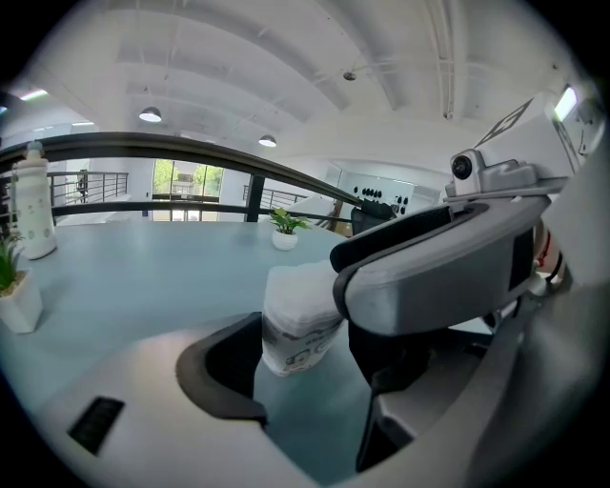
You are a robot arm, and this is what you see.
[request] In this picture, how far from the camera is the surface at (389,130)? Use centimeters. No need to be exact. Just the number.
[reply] 248
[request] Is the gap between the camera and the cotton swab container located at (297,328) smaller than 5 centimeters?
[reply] no
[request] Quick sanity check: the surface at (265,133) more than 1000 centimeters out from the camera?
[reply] no
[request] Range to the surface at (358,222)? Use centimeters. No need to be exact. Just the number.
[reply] 131
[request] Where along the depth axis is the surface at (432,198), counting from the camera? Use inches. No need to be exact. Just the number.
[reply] 134
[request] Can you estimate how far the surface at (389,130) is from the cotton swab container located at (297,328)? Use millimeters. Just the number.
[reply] 4008
